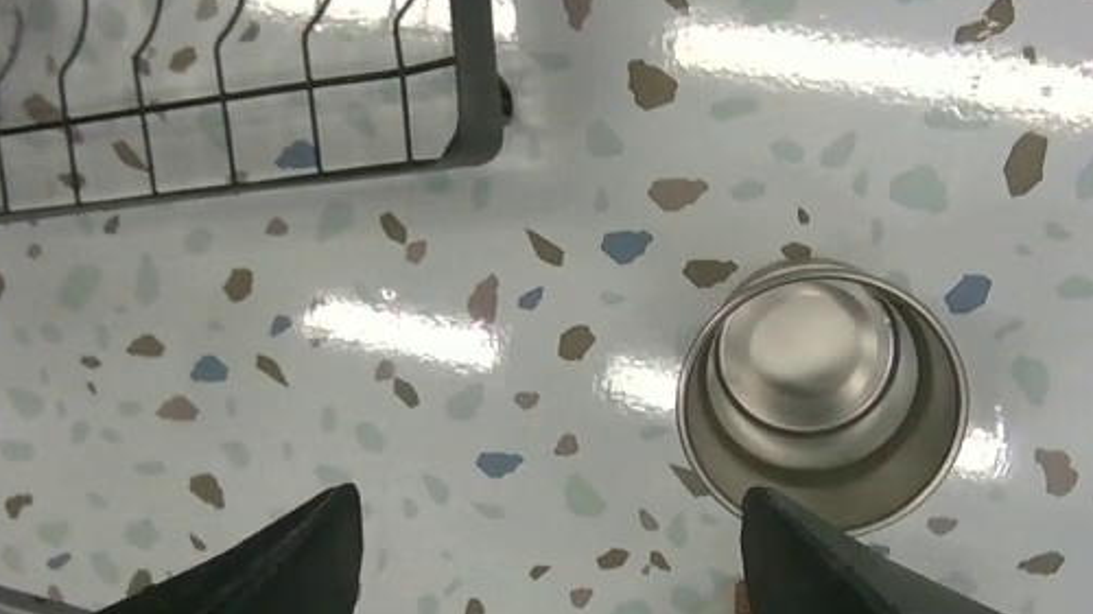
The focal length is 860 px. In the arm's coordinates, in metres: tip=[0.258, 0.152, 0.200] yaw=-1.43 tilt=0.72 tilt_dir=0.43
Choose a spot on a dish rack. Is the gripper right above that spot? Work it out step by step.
Dish rack: pixel (241, 29)
Going straight down, the gripper lands at: (671, 359)
Gap right in the picture ≈ -0.168 m
Gap up in the picture ≈ 0.125 m
Picture right, in the arm's axes = (cos(yaw), sin(yaw)) = (cos(-1.43), sin(-1.43)) = (0.140, -0.990)
Picture up, in the arm's axes = (-sin(yaw), cos(yaw)) = (0.990, 0.140)
Move = gap right × picture right + gap up × picture up = -0.168 × (0.140, -0.990) + 0.125 × (0.990, 0.140) = (0.100, 0.184) m
Goal = tip + move = (0.258, 0.152) + (0.100, 0.184) = (0.358, 0.336) m
Distance to move = √(0.100² + 0.184²) = 0.209 m
Lined up (within 0.02 m)? 0.209 ≥ 0.02, so no
